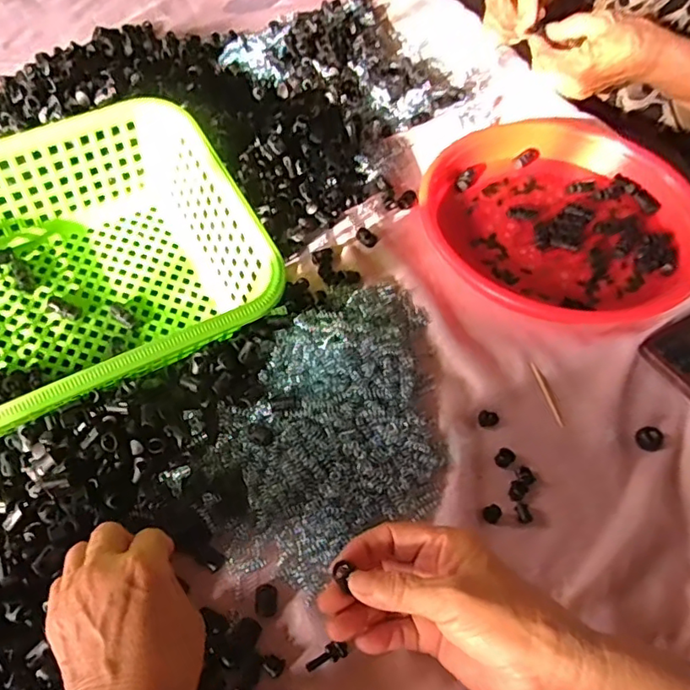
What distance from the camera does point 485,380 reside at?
1.570 feet

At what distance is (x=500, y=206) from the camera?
2.000ft

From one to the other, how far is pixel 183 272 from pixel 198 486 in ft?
0.654

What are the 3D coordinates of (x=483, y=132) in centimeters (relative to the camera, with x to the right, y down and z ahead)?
(13.7, -21.5, 66.2)

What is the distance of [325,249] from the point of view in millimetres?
545

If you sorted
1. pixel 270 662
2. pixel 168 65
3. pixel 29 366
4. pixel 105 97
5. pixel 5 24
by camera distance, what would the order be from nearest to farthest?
pixel 270 662
pixel 29 366
pixel 105 97
pixel 168 65
pixel 5 24

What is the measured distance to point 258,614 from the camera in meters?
0.347

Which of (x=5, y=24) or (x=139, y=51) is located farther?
(x=5, y=24)

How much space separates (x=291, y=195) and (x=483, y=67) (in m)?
0.339

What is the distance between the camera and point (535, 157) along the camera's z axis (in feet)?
2.165

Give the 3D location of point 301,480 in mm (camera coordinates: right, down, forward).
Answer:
(-33, 100, 390)

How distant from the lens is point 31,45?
2.374 feet

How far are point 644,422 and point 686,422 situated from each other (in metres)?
0.029

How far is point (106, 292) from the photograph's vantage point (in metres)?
0.460

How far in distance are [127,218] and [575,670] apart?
47.5 cm

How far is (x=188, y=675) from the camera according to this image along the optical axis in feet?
0.839

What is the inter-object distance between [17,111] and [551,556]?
1.881ft

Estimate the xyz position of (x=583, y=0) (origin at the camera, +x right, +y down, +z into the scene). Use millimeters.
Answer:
(297, -435, 867)

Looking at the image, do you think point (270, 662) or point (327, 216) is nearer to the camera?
point (270, 662)

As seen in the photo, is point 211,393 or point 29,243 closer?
point 211,393

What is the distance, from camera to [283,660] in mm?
332

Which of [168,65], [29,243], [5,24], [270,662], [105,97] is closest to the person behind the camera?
[270,662]

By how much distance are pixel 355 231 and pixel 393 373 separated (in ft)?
0.591
